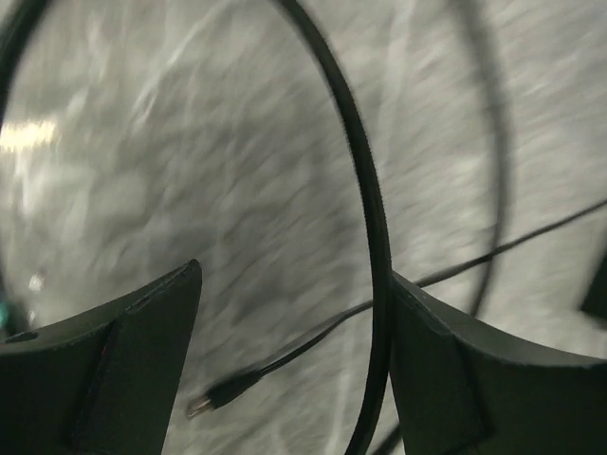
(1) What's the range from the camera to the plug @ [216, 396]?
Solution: 0.17m
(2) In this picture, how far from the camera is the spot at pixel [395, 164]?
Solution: 0.19m
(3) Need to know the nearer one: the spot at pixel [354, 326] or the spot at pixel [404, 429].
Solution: the spot at pixel [404, 429]
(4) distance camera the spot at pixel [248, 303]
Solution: 0.17m
